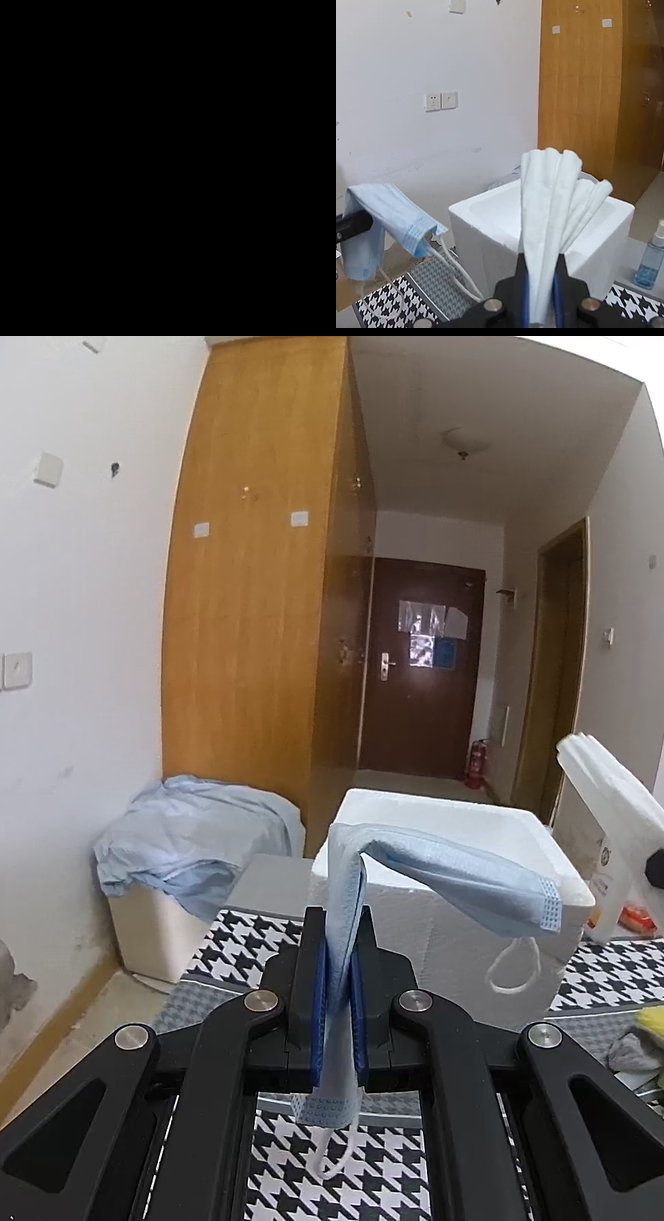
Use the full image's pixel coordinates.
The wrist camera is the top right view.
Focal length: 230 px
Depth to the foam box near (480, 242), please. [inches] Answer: 9.3 inches
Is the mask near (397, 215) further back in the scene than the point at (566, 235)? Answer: Yep
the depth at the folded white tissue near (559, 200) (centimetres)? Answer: 12.4 centimetres
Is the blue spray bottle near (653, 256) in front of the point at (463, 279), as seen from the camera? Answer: Yep
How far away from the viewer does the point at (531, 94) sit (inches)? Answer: 60.4 inches
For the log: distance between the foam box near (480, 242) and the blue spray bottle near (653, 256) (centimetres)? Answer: 27.2 centimetres
